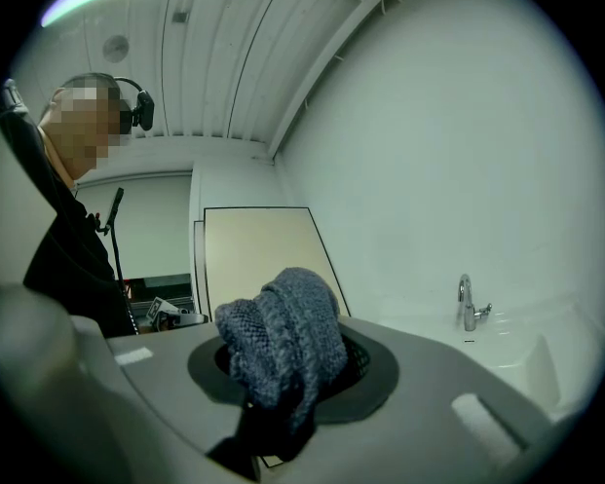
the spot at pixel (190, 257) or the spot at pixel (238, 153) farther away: spot at pixel (238, 153)
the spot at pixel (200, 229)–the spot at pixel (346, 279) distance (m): 1.3
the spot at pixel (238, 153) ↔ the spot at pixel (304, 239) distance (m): 1.5
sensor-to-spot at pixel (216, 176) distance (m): 1.4
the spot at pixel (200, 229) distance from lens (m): 1.2
